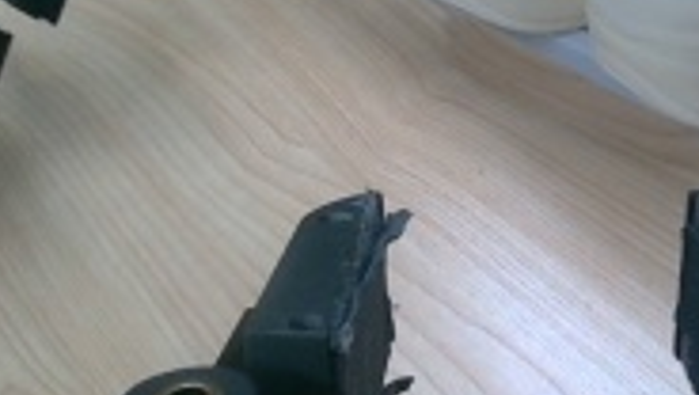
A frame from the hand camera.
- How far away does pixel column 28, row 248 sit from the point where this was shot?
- Close to 33.3 cm.
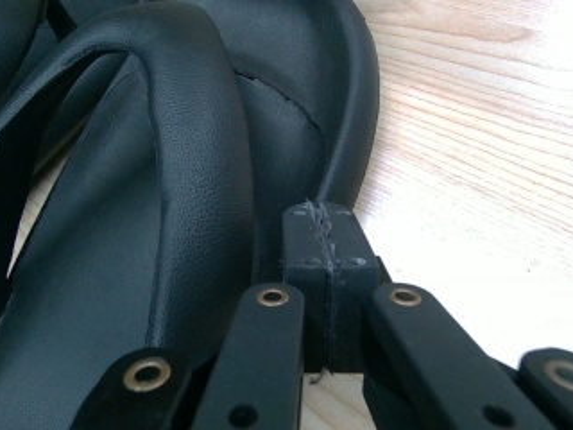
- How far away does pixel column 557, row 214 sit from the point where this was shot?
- Close to 12.5 cm.
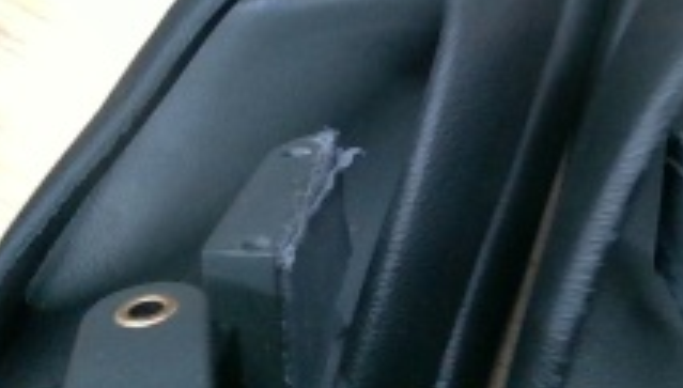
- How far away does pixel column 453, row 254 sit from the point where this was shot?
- Close to 9.0 cm.
